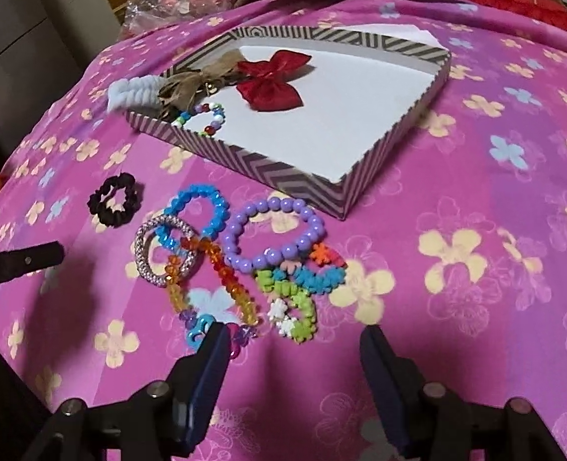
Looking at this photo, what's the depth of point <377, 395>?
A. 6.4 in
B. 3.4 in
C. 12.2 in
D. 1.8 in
B
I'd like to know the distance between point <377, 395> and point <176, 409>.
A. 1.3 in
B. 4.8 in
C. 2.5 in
C
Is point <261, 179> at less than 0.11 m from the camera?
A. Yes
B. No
B
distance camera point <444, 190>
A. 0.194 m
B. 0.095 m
A
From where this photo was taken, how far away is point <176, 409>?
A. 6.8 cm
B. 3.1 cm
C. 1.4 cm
A
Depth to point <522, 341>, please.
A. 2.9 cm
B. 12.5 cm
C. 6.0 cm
B
